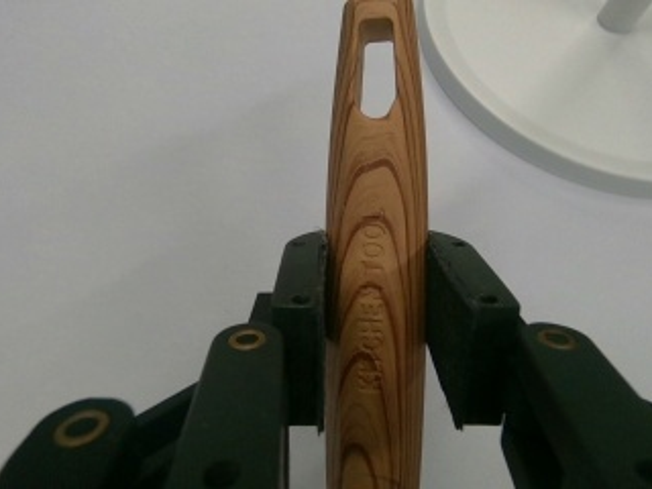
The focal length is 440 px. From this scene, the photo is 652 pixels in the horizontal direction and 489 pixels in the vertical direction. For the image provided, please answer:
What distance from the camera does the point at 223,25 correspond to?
23.1cm

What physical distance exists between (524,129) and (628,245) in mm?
66

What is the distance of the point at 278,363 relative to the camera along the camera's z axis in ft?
0.214

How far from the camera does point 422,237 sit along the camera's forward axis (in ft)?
0.320

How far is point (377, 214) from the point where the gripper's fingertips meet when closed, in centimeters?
2.4

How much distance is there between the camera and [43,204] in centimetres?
18.4

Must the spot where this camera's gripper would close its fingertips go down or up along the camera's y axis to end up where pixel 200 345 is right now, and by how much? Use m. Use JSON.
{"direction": "down", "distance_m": 0.029}

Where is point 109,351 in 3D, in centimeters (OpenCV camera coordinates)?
(-7.9, 3.9, 16.0)

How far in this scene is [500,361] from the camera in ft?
0.250

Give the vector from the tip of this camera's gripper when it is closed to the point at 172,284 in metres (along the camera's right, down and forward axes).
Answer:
(-0.070, 0.008, 0.058)

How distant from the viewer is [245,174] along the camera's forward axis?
0.634ft

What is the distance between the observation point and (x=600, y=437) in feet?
0.165

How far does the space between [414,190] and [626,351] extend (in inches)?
5.08

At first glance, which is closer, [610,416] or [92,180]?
[610,416]

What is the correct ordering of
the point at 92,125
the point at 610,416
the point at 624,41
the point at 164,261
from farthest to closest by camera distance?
1. the point at 624,41
2. the point at 92,125
3. the point at 164,261
4. the point at 610,416

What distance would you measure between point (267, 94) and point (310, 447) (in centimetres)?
15.6

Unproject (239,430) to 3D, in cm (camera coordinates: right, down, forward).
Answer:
(-1.0, 2.2, 5.2)

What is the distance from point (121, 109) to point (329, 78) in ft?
0.327

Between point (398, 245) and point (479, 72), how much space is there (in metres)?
0.156

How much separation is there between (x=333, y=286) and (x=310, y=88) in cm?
14.6

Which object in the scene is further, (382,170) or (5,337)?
(5,337)

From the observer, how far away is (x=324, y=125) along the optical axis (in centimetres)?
20.6

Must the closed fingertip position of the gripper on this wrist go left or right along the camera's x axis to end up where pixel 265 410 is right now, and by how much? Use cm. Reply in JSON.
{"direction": "left", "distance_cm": 1.8}

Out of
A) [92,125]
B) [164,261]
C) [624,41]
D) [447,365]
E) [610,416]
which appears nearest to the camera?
[610,416]

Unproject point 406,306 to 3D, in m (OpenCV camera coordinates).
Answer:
(0.017, 0.013, 0.094)

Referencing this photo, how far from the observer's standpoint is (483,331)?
0.074m

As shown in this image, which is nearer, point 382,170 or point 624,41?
point 382,170
